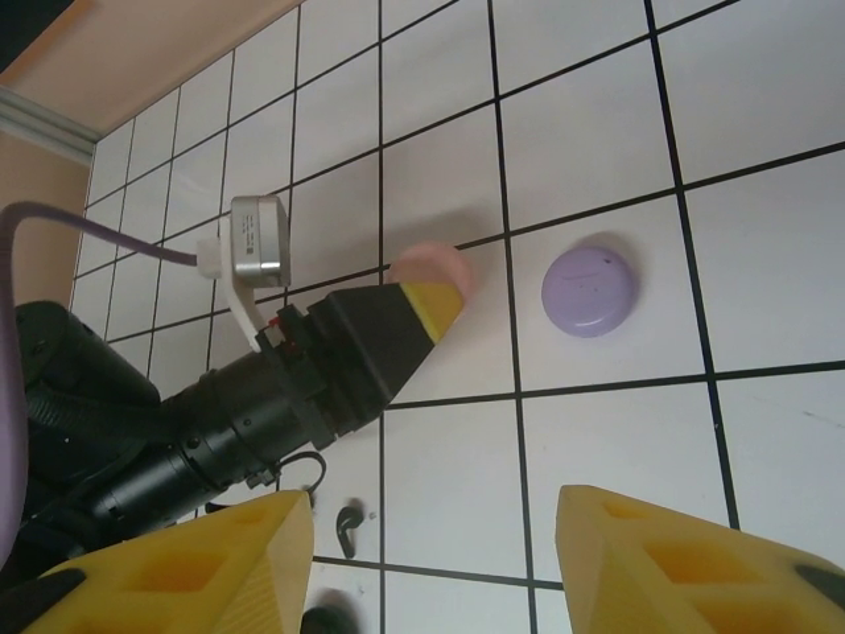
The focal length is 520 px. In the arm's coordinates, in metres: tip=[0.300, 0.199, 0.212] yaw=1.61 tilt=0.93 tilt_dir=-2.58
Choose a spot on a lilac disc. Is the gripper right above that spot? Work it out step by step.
Lilac disc: pixel (588, 284)
Going straight down, the gripper lands at: (663, 492)
Gap right in the picture ~ -0.017 m
Gap up in the picture ~ 0.104 m
Picture right, in the arm's axes = (cos(yaw), sin(yaw)) = (cos(1.61), sin(1.61)) = (-0.039, 0.999)
Picture up, in the arm's axes = (-sin(yaw), cos(yaw)) = (-0.999, -0.039)
Move = gap right * picture right + gap up * picture up = -0.017 * (-0.039, 0.999) + 0.104 * (-0.999, -0.039) = (-0.103, -0.021) m
Target = tip + move = (0.300, 0.199) + (-0.103, -0.021) = (0.197, 0.178) m
Length of the move = sqrt((-0.103)**2 + (-0.021)**2) = 0.105 m
Lined up (within 0.02 m)? 0.105 >= 0.02, so no
